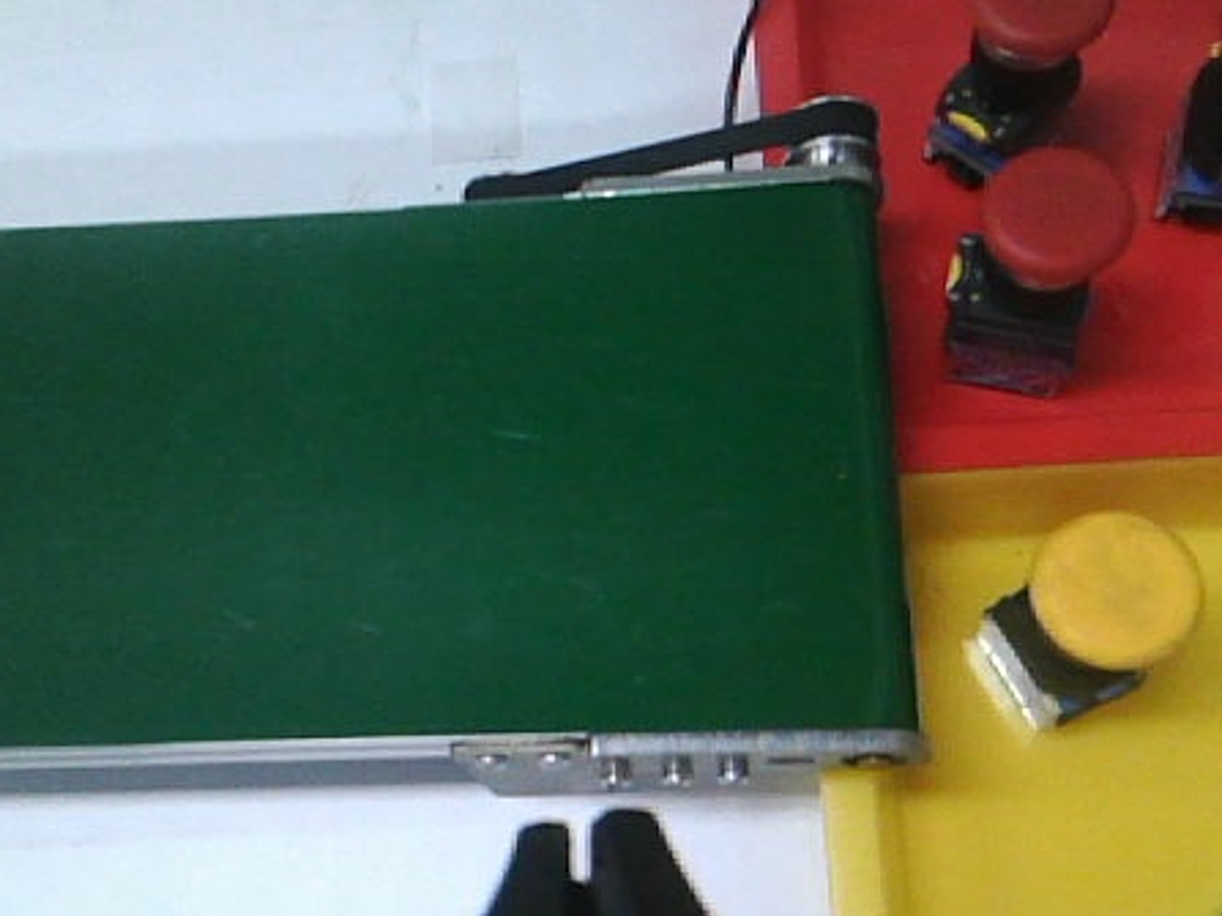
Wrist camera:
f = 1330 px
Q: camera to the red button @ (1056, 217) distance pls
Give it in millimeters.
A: 335 millimeters
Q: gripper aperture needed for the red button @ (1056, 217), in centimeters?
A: 3.6 centimeters
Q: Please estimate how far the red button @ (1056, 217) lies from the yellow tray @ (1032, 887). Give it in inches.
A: 6.9 inches
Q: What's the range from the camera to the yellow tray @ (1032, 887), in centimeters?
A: 35.9 centimeters
